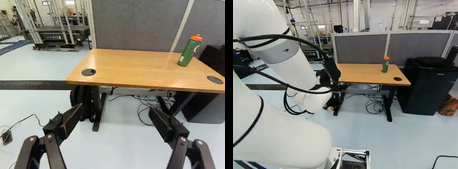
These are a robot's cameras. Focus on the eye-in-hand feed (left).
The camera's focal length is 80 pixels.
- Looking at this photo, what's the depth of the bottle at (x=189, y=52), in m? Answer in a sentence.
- Measured from the camera, the bottle at (x=189, y=52) is 0.579 m away.
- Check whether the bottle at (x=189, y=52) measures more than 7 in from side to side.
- No.
